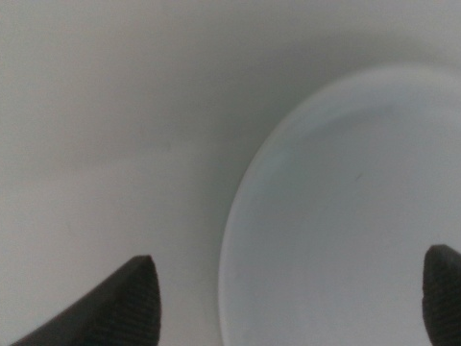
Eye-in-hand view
Horizontal alignment with the white bowl at [395, 211] requires moving which way, left or right?
[1] left [2] right
2
From the tips of the fingers, how far forward along the approach axis is the white bowl at [395, 211]?
[1] 5.5 cm [2] 9.9 cm [3] 17.8 cm
2
